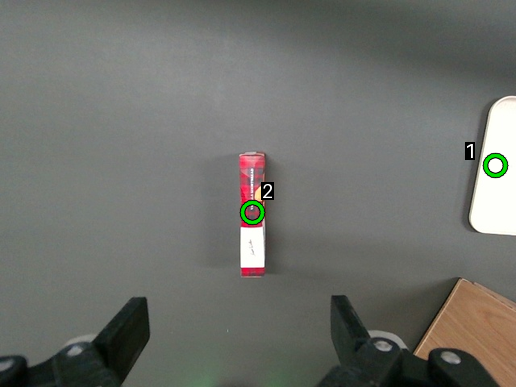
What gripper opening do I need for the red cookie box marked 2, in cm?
4
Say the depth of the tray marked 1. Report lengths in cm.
61
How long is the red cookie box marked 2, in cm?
21
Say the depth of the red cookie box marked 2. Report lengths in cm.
52
